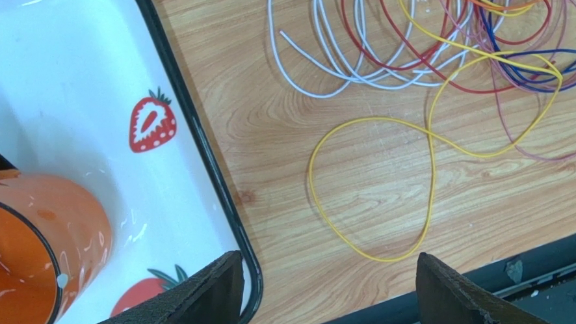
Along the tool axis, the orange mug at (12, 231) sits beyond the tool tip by 8.2 centimetres.
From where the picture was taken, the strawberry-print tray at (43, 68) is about 26.4 centimetres away.
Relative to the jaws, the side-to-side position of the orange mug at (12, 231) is 21.0 centimetres to the left.
